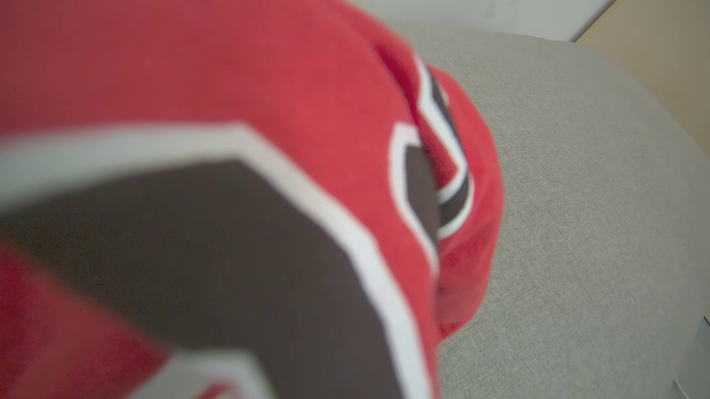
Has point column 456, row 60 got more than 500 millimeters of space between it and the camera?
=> Nope
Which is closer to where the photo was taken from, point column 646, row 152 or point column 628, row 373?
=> point column 628, row 373
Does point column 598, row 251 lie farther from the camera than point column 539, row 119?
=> Nope
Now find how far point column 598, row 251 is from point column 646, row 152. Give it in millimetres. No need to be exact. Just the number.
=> 207
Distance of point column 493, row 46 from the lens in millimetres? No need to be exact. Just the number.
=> 299
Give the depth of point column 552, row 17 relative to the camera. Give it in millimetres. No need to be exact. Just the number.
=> 629
